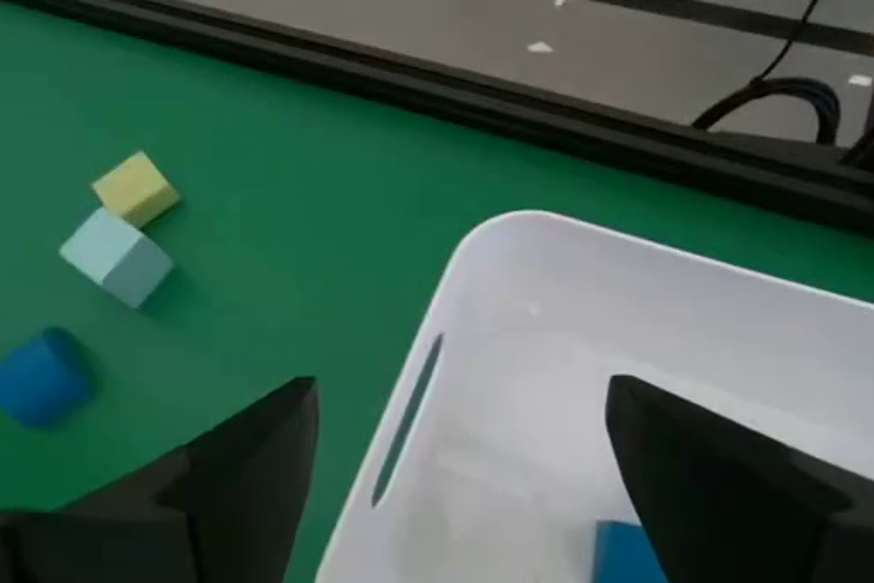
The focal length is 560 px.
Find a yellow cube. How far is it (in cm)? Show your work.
Location: (136, 191)
Edge pixels: (118, 167), (153, 218)
Size in pixels = √((153 − 118)² + (218 − 167)²) = 62 px
True size ≈ 3.2 cm
Distance = focal length × true size ÷ size in pixels = 560 × 3.2 ÷ 62 = 28.9 cm
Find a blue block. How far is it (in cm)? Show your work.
Location: (40, 384)
Edge pixels: (18, 347), (63, 414)
Size in pixels = √((63 − 18)² + (414 − 347)²) = 81 px
True size ≈ 3.5 cm
Distance = focal length × true size ÷ size in pixels = 560 × 3.5 ÷ 81 = 24.2 cm
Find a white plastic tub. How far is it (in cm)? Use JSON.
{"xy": [569, 306], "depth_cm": 20.3}
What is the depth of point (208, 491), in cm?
6.2
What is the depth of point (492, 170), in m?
0.268
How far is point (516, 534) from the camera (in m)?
0.206
